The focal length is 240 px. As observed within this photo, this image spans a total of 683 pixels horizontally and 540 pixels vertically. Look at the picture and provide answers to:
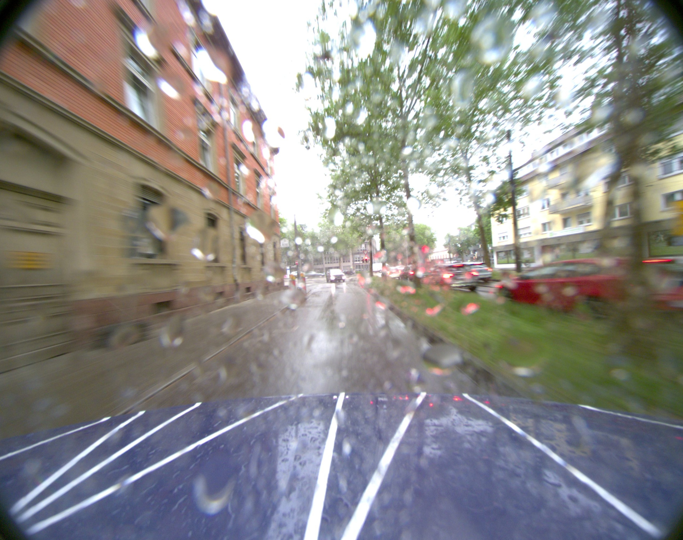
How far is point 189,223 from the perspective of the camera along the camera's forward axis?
819cm

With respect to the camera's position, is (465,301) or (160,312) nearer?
(160,312)

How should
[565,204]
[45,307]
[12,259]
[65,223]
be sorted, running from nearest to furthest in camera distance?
[12,259] → [45,307] → [65,223] → [565,204]

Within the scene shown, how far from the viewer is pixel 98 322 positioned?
4.90 m

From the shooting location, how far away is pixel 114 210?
548cm

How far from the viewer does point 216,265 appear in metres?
10.2

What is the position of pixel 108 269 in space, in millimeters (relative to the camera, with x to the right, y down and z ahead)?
(-5125, -72, 5250)

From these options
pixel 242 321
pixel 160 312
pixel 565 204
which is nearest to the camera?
pixel 160 312

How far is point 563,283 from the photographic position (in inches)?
228

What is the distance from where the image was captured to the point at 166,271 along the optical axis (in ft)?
22.9

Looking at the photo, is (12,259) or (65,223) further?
(65,223)

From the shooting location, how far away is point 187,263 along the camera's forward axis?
795 cm

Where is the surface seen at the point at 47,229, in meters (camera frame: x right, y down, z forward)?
(-5.42, -0.79, 4.39)

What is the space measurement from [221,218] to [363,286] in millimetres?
13266

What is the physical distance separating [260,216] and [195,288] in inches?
332

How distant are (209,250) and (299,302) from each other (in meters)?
5.20

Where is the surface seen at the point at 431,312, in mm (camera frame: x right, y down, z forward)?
(2615, 1182, 7061)

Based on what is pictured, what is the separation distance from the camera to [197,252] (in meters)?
8.54

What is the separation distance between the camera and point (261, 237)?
15.6 meters

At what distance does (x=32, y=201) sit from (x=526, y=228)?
4121 centimetres

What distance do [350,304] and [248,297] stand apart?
17.9 feet

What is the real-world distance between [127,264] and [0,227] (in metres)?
1.63

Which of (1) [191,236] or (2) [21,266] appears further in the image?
(1) [191,236]
